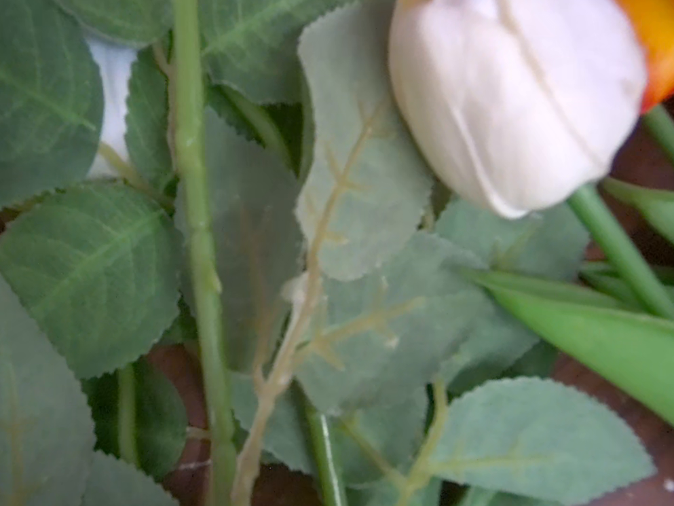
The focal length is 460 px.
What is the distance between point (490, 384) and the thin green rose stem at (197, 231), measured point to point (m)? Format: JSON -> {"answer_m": 0.069}
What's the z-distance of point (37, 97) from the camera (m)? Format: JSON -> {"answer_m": 0.076}
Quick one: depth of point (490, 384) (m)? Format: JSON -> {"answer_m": 0.107}
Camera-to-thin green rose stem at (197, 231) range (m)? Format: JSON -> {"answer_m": 0.085}
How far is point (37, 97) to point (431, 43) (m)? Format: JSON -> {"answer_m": 0.070}
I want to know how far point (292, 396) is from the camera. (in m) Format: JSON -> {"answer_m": 0.094}
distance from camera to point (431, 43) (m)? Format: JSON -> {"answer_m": 0.086}
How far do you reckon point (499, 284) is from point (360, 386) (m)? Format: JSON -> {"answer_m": 0.035}
